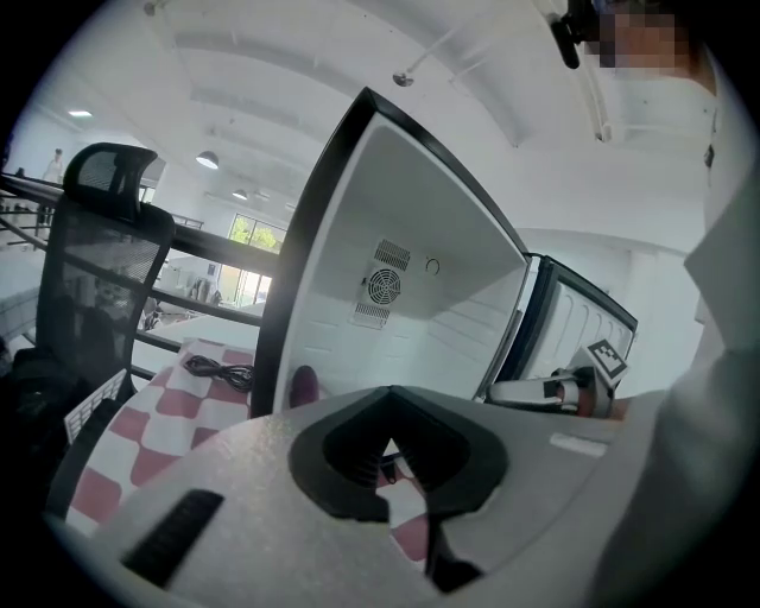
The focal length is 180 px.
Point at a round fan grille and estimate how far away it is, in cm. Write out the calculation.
Pixel: (384, 285)
Edges: (383, 270), (383, 304)
Apparent size = 304 − 270 = 34 px
True size ≈ 8.2 cm
Distance = focal length × true size / apparent size = 180 × 8.2 / 34 = 43.4 cm
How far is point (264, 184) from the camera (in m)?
3.589
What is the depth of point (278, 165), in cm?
338.0
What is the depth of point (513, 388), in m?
0.166
